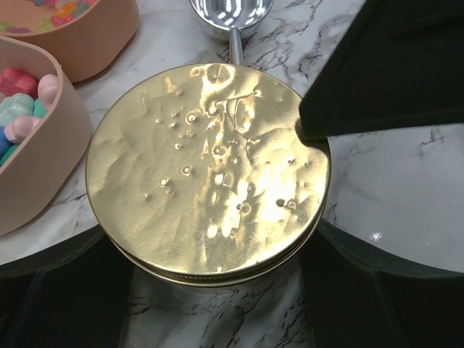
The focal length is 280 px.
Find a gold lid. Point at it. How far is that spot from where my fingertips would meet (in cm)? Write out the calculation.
Where the fingertips would meet: at (221, 213), depth ~ 14.9 cm
Gold lid: at (206, 188), depth ~ 8.9 cm
Forward = object depth - fingertip depth = 8.9 - 14.9 = -6.0 cm
Right of the fingertips ~ -0.2 cm
Down from the fingertips ~ -1.5 cm
Straight-line distance = sqrt(forward**2 + right**2 + down**2) = sqrt((-6.0)**2 + (-0.2)**2 + (-1.5)**2) = 6.2 cm
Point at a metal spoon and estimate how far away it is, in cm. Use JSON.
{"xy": [233, 21], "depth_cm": 19.9}
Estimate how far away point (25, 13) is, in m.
0.216
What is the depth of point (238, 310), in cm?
13.3
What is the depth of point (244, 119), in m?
0.101
